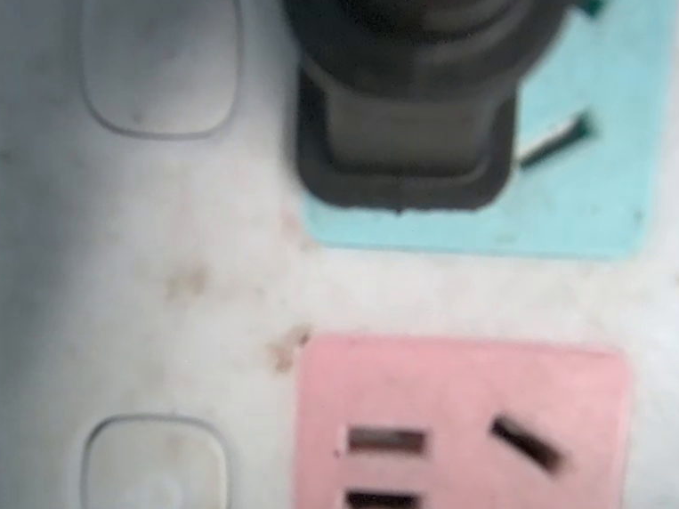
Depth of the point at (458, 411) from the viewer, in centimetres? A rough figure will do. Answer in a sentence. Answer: The point at (458, 411) lies at roughly 6 cm from the camera.
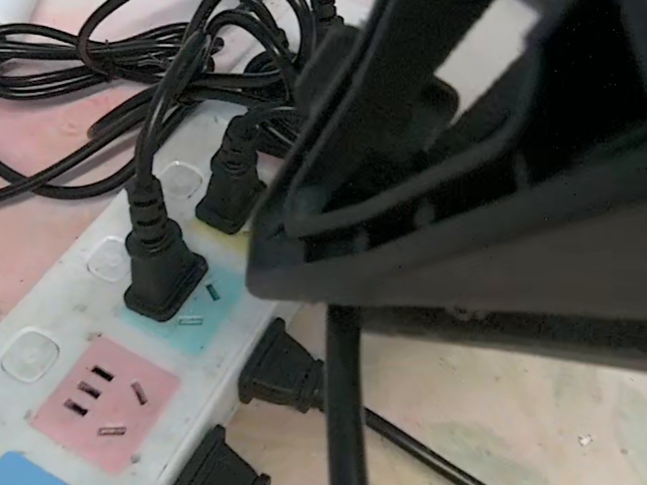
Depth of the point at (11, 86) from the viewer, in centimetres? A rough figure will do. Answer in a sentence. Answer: The point at (11, 86) lies at roughly 31 cm from the camera.
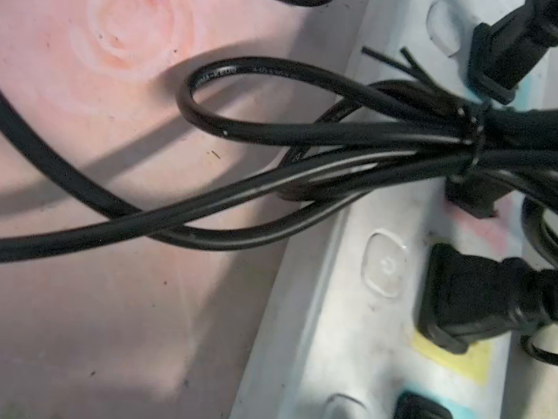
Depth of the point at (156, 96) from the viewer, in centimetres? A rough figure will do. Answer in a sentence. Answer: The point at (156, 96) lies at roughly 11 cm from the camera.
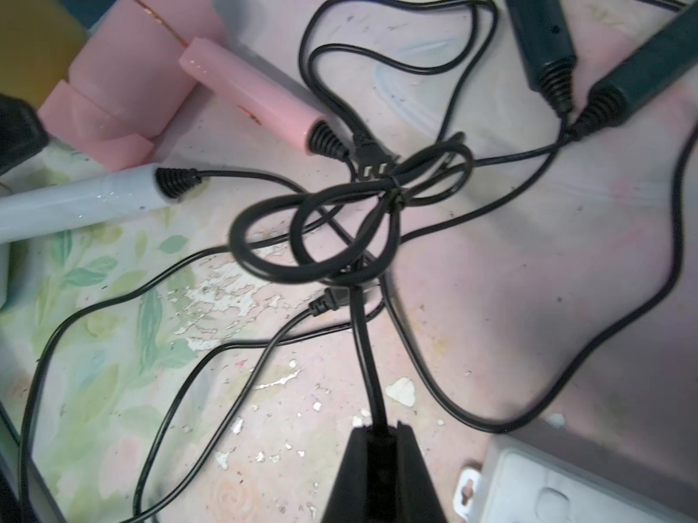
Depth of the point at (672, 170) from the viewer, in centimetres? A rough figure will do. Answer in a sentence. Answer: The point at (672, 170) lies at roughly 19 cm from the camera.
